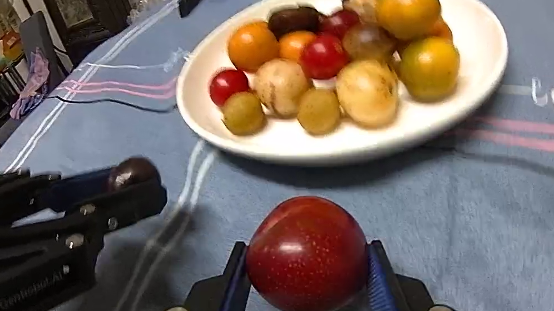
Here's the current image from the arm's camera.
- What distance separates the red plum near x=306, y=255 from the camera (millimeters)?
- approx. 98 millimeters
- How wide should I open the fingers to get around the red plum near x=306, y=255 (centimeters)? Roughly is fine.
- approx. 4 centimeters
